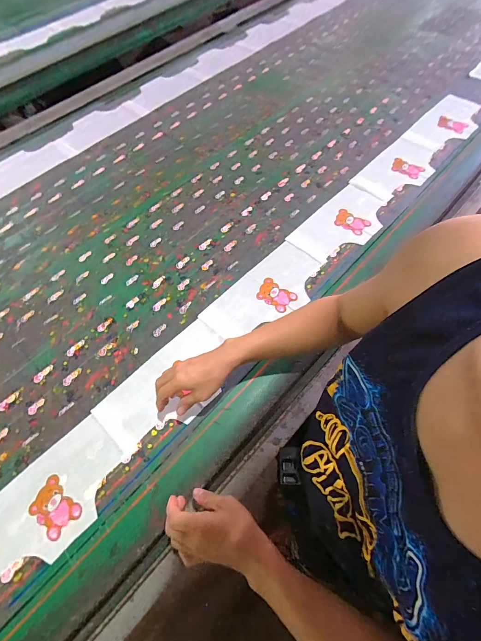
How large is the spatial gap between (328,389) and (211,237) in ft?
1.64

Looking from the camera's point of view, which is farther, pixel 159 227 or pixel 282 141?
pixel 282 141

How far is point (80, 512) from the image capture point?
0.51 meters

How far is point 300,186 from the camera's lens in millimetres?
844

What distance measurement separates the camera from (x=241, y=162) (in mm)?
898

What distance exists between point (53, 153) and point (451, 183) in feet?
3.80

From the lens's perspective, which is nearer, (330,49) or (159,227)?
(159,227)

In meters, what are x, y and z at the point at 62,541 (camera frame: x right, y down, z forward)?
(-0.284, 0.351, 0.494)

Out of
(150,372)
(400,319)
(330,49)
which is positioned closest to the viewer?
(400,319)

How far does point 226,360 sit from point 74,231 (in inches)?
23.11

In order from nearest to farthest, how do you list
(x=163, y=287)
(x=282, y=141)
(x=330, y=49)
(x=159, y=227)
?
(x=163, y=287), (x=159, y=227), (x=282, y=141), (x=330, y=49)

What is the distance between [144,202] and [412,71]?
1.09 m

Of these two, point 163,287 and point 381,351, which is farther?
point 163,287

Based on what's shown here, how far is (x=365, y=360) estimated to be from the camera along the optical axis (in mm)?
343

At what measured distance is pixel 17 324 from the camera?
68.3cm

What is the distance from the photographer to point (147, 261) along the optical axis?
747mm

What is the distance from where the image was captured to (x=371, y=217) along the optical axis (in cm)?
77.6

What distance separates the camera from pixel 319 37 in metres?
1.23

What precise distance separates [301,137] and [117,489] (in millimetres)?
1029

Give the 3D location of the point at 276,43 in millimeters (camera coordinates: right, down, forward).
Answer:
(147, -1134, 1238)

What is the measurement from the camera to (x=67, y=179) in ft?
2.94

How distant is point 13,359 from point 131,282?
0.950ft

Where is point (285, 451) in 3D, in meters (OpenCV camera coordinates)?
(0.079, 0.229, 0.540)
